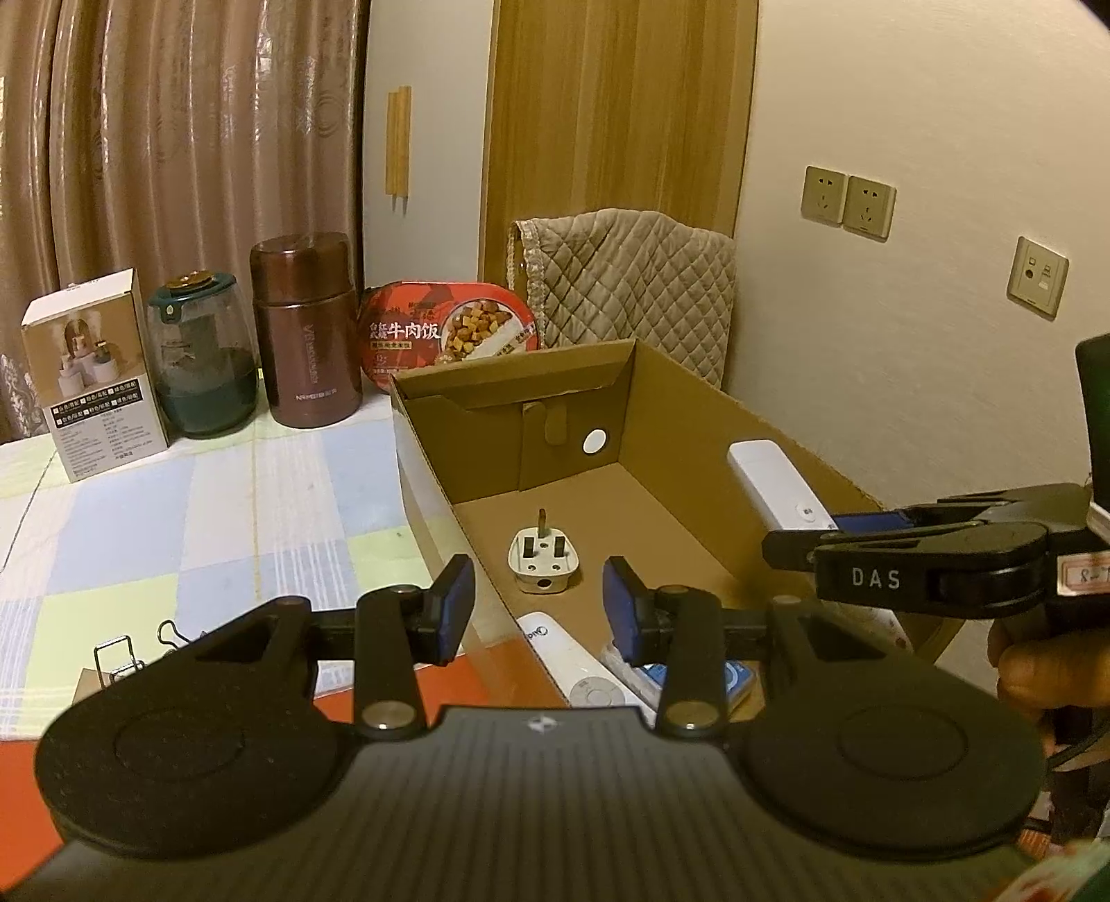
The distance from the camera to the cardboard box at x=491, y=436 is 40.6 cm.
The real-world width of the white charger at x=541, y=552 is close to 4.5 cm.
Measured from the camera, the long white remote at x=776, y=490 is 24.0 cm away.
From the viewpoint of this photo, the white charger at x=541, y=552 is 35.6 cm away.
